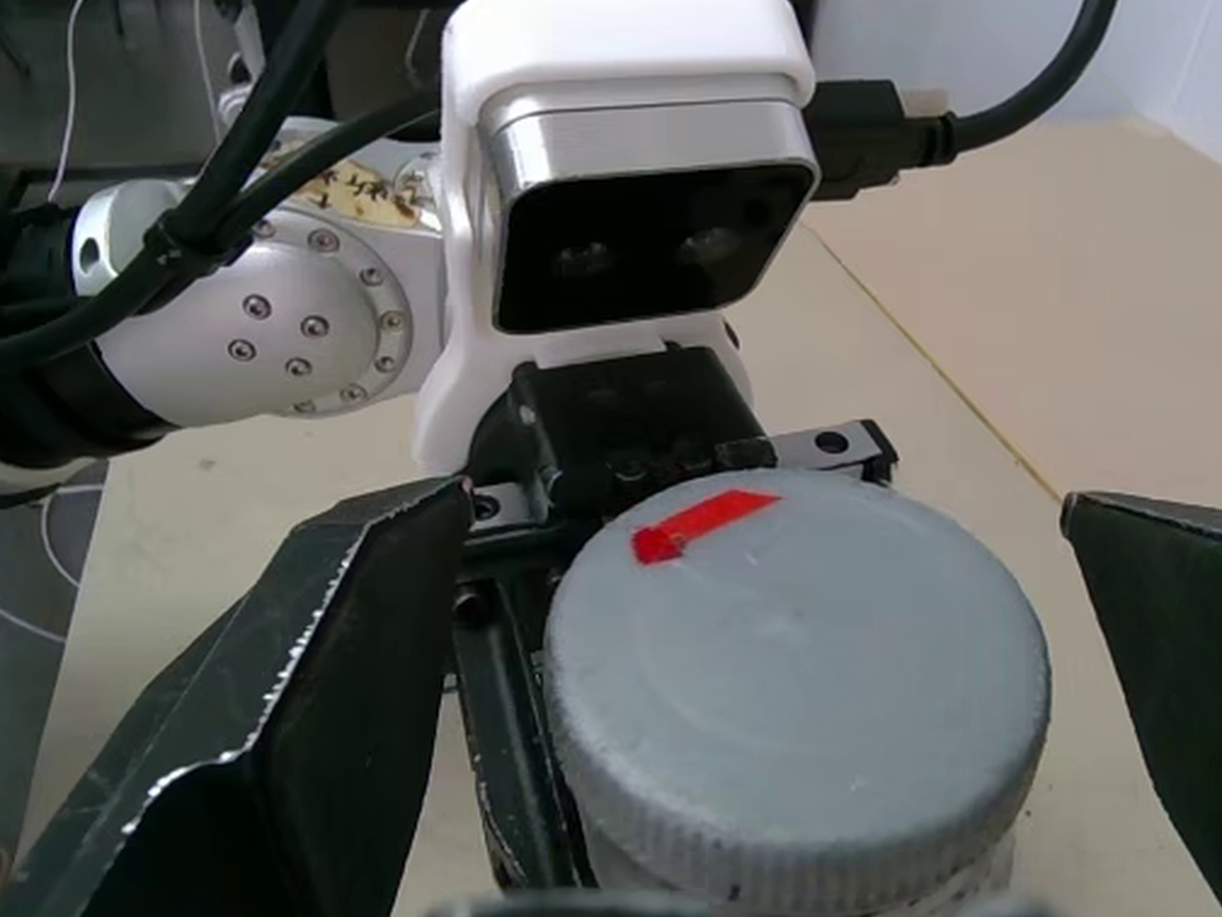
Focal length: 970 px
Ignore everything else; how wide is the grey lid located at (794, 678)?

approximately 0.047 meters

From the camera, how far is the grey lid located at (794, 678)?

approximately 0.088 meters

